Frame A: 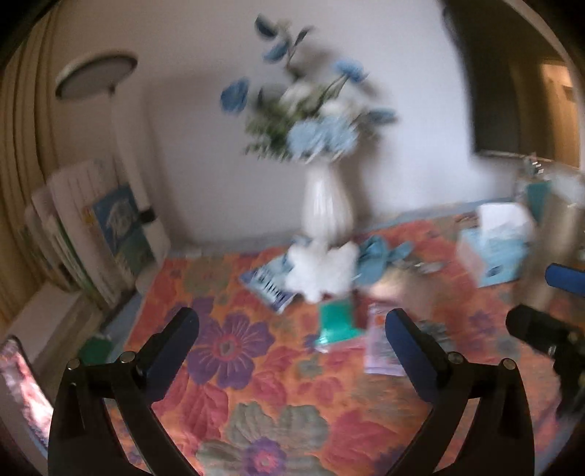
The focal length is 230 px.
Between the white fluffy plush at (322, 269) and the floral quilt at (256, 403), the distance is 16.9 centimeters.
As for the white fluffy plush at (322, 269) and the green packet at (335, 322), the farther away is the white fluffy plush.
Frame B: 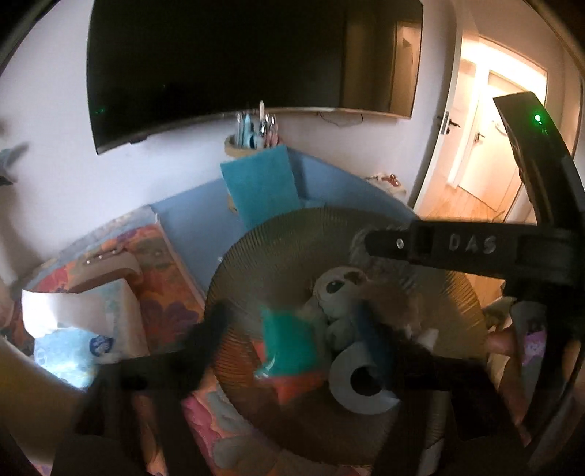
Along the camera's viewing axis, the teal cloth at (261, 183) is 31.7 centimeters out.
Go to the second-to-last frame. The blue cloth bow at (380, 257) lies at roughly 27.4 centimeters from the camera.
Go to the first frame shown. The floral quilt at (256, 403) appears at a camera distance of 18.0 centimeters.
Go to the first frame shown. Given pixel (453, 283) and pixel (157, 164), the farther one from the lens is pixel (157, 164).
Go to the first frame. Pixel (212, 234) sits 50.2 centimeters from the camera.
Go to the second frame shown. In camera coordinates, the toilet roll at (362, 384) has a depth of 15.5 centimeters.
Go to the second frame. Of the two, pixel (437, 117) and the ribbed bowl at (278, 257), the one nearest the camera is the ribbed bowl at (278, 257).
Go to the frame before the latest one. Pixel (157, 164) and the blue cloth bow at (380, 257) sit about 47.8 centimeters from each other.
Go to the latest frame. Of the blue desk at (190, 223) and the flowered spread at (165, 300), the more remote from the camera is the blue desk.
